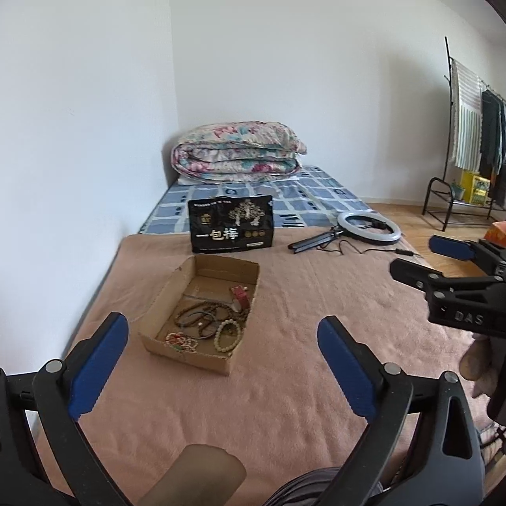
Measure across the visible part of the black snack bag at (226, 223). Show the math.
True size ≈ 22.9 cm
Opposite edges: (190, 226), (273, 221)
Size in the image = √((273 − 190)² + (226 − 221)²) = 83 px
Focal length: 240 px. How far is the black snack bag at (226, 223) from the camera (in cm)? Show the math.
Distance = focal length × true size / size in the image = 240 × 22.9 / 83 = 66.2 cm
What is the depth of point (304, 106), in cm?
146.1
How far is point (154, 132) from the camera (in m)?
1.064
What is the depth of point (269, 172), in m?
1.284
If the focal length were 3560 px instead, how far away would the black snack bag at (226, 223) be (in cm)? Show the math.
Distance = focal length × true size / size in the image = 3560 × 22.9 / 83 = 982.2 cm
